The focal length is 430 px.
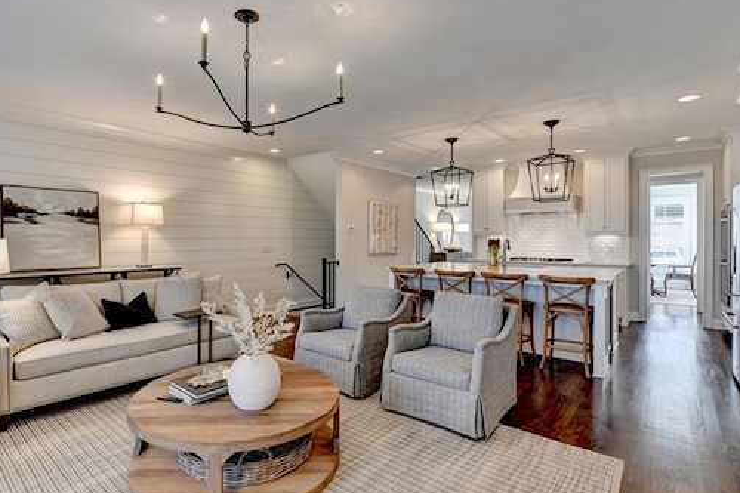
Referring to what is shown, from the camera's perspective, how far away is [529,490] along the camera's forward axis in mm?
2263

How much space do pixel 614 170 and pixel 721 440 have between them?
4.68m

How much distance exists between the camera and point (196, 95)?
3.80 meters

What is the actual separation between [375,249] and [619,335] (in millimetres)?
3592

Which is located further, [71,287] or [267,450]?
[71,287]

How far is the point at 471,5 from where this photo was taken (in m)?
2.47

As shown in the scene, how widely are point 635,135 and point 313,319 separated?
4655 mm

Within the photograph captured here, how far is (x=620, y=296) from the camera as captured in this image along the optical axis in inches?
229

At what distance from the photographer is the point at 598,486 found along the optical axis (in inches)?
91.4

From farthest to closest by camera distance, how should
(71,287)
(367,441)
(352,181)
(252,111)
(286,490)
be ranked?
1. (352,181)
2. (252,111)
3. (71,287)
4. (367,441)
5. (286,490)

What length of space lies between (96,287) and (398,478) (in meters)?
3.24

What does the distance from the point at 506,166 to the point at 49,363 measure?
22.7 ft

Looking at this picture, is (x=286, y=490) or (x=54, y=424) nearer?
(x=286, y=490)

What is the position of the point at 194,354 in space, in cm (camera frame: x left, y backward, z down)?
(164, -387, 100)

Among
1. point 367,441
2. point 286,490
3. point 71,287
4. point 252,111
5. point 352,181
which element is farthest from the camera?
point 352,181

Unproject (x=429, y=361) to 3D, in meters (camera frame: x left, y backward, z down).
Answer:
(-0.41, -3.03, 0.81)

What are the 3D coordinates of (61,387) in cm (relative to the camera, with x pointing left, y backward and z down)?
(228, -300, 104)

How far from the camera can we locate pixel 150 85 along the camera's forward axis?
140 inches

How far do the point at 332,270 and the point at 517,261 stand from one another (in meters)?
3.10

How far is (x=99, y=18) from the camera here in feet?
8.10

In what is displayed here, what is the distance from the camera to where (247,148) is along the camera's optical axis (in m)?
6.07

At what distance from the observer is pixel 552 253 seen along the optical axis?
7406 mm

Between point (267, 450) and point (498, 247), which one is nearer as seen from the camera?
point (267, 450)
